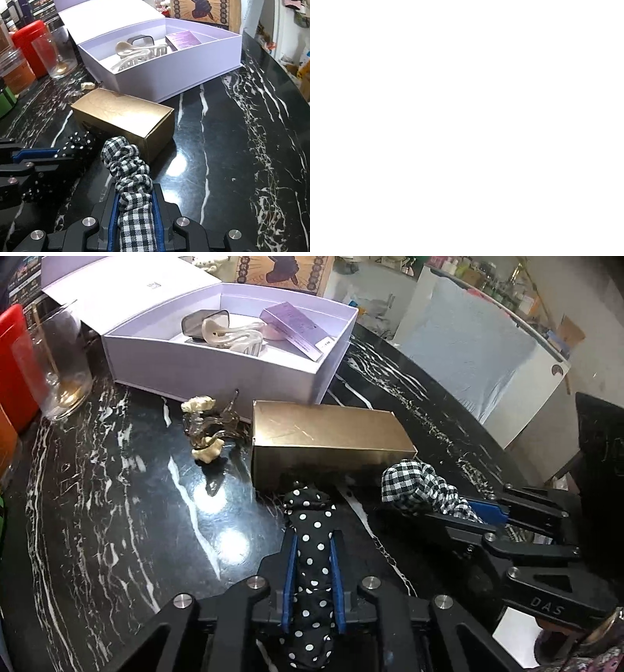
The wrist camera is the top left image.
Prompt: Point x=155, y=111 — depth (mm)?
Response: 146

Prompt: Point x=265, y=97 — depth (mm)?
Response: 202

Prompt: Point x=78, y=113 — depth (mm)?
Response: 166

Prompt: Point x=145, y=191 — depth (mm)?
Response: 97

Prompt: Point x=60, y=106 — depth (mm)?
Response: 250

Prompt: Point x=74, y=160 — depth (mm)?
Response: 140

